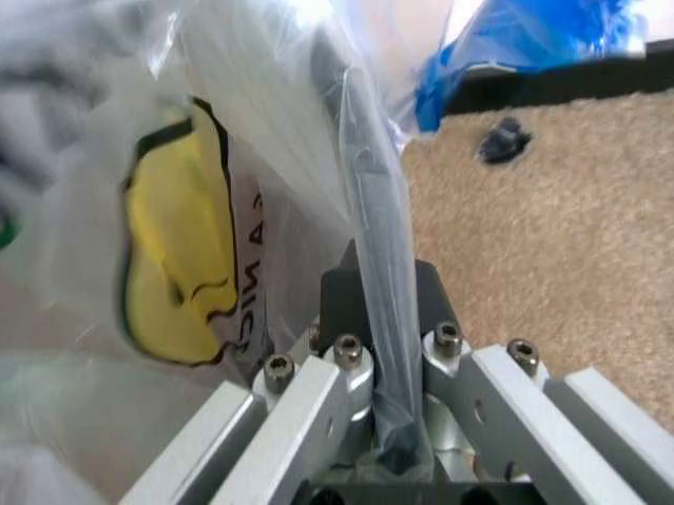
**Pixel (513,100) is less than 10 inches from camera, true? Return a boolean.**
False

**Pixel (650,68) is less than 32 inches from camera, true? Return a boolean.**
True

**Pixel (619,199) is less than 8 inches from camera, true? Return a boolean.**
False

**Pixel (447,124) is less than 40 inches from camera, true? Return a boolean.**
True

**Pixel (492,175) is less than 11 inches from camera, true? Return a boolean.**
False

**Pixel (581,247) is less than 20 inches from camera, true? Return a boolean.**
True

